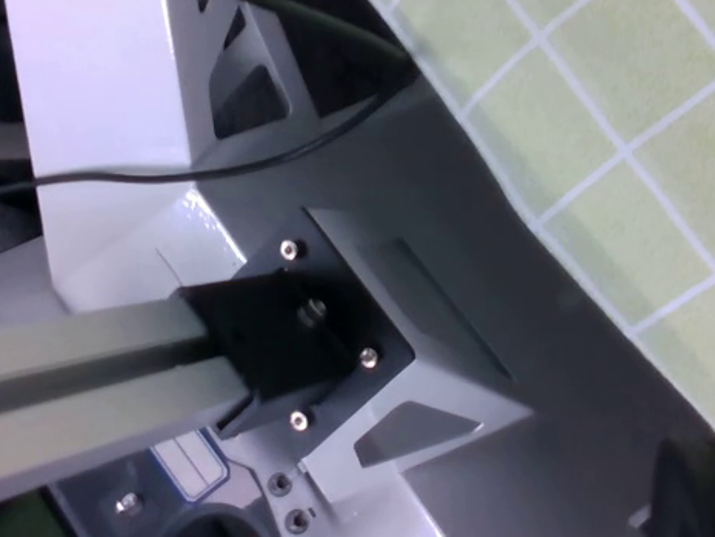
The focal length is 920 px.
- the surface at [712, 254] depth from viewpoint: 27.2 cm.
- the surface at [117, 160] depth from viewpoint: 36.2 cm.
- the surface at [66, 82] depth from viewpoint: 36.6 cm.
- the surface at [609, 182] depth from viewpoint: 28.2 cm.
